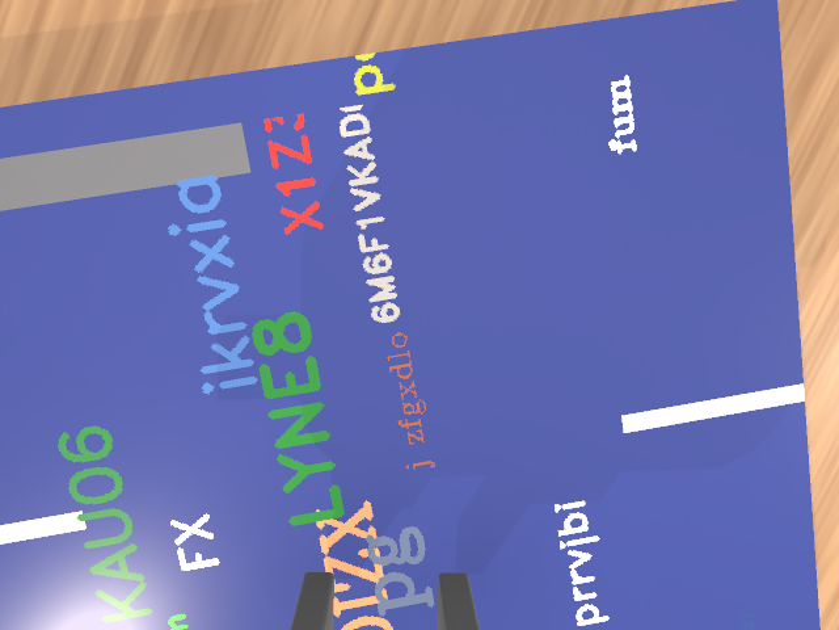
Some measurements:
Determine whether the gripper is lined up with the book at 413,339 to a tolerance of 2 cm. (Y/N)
N.
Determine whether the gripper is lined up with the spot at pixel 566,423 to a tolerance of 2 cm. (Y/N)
N.
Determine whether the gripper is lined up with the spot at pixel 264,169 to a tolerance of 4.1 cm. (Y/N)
N.
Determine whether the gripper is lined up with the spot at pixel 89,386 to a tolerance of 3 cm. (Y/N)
N.
